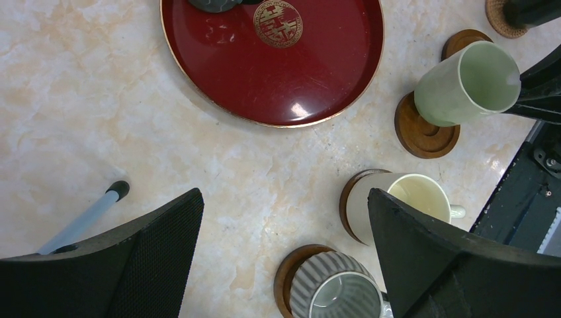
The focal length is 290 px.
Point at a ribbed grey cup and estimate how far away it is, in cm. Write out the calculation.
Location: (330, 266)
Edges: (292, 284), (376, 284)
Span in the image = 376 - 292 = 84 px
True span ~ 9.4 cm
Distance from the camera = focal length * true span / span in the image = 290 * 9.4 / 84 = 32.5 cm
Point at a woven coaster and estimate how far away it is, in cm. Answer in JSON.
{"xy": [505, 30], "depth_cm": 48.7}
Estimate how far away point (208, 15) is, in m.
0.376
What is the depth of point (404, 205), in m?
0.116
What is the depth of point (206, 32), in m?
0.373
